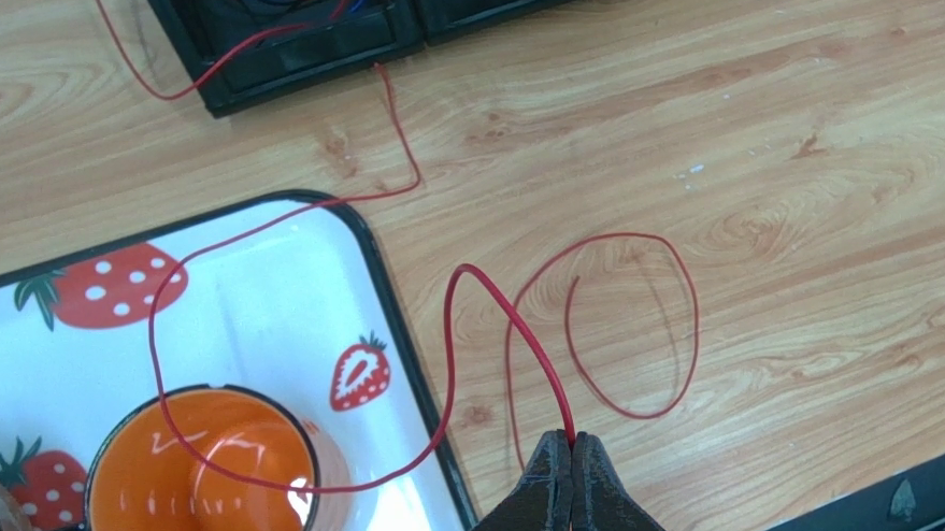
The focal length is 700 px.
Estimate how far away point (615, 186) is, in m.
0.41
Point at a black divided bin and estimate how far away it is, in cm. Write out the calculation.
Location: (186, 8)
Edges: (171, 42), (423, 42)
Size in pixels = 423 − 171 = 252 px
True size ≈ 12.3 cm
Distance from the camera = focal length × true size ÷ size in pixels = 700 × 12.3 ÷ 252 = 34.2 cm
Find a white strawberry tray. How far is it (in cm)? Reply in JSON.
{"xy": [14, 362], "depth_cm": 35.3}
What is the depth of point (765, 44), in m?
0.44
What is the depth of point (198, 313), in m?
0.37
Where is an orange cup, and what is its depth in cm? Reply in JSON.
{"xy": [182, 520], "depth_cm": 32.3}
